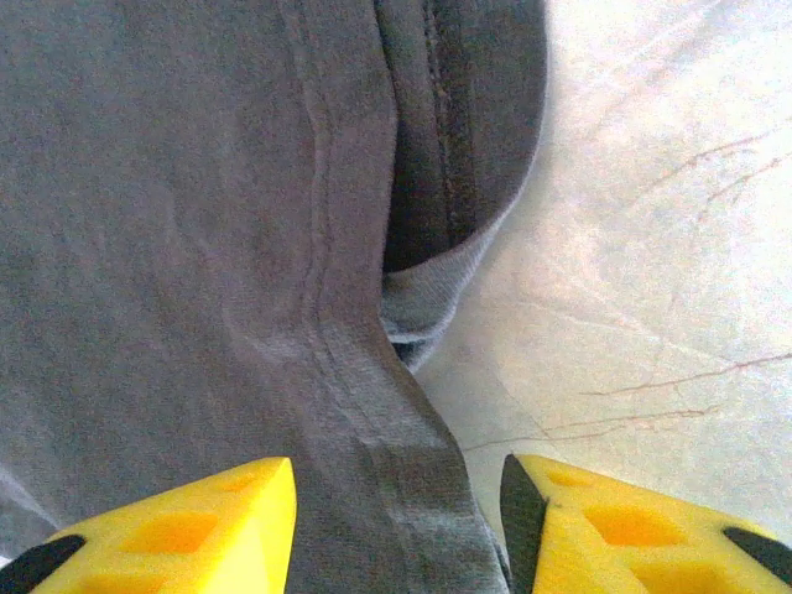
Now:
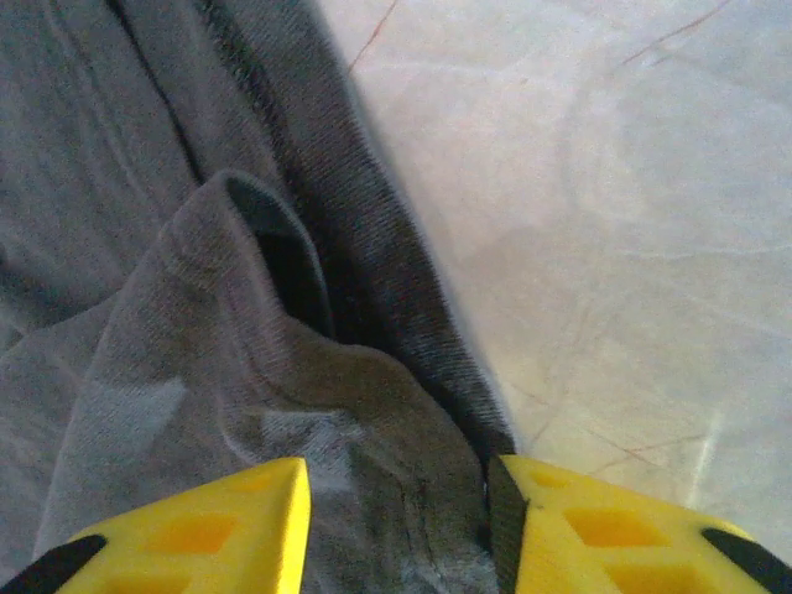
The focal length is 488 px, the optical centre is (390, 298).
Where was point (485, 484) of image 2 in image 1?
on the gripper
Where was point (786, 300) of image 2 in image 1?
out of view
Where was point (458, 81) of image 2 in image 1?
out of view
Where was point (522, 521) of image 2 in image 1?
on the gripper
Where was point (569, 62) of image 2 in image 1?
out of view
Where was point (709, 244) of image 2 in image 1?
out of view
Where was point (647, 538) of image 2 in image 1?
on the gripper
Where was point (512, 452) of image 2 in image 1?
on the gripper
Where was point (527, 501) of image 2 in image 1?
on the gripper
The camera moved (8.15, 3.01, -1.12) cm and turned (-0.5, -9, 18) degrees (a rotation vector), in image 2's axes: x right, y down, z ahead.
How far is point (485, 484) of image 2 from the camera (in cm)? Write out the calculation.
Match in image 1: it moves with the camera, so can't triangulate
Depth ≈ 9.3 cm
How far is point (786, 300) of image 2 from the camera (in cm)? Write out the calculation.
Match in image 1: out of view, so can't triangulate
Depth ≈ 6.5 cm
